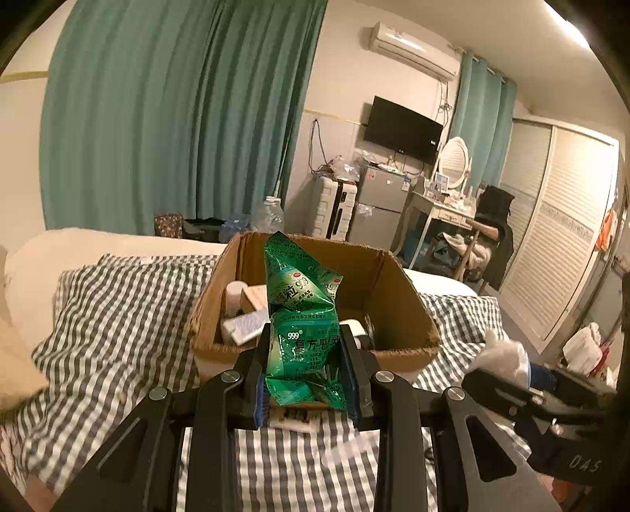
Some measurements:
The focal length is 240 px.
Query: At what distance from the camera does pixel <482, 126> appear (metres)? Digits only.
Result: 1.669
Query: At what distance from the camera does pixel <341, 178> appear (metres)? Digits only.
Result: 1.680
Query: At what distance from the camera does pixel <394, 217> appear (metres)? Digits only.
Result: 1.845
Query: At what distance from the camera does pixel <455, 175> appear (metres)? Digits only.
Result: 1.926
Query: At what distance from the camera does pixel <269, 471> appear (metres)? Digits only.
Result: 0.213
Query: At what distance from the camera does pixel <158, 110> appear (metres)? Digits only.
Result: 1.047
